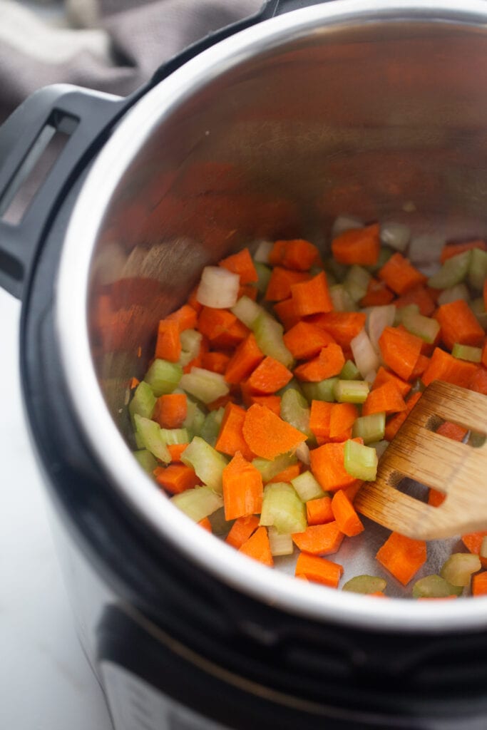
How far is the light green celery chunk located at (205,463) from me, looking through this camera? around 15.1 in
distance from camera to the white onion piece located at (364,353)? around 16.5 in
nearer the camera? the surface at (444,253) or the diced carrot located at (242,488) the diced carrot located at (242,488)
how far away is the surface at (463,75) from the camera in this shot around 14.6 in
State how much farther from the camera the surface at (0,167) is than the surface at (219,579). around 1.7 in
Please estimate how far the white onion piece located at (364,353) lies from the light green celery chunk located at (205,463). around 3.1 in
